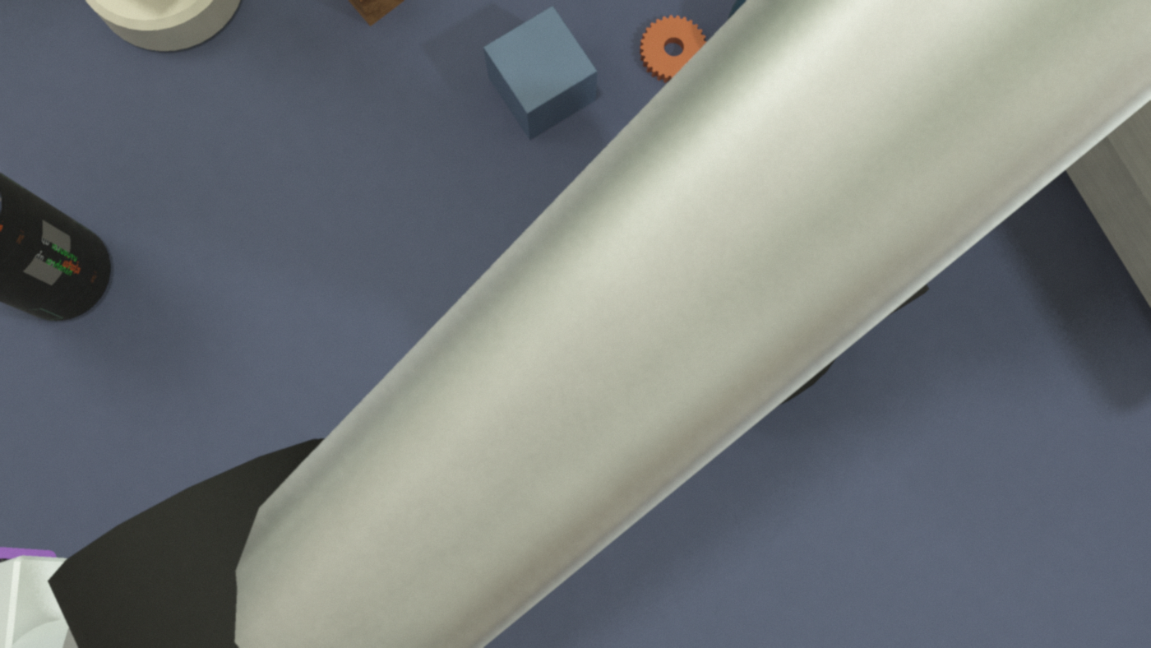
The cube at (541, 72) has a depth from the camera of 61.5 cm.
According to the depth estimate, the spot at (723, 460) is 62.3 cm from the camera.
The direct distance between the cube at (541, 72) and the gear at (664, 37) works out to 8.2 cm.
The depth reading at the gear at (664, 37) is 65.5 cm.
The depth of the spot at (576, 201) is 24.9 cm.
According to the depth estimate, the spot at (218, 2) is 63.9 cm from the camera.
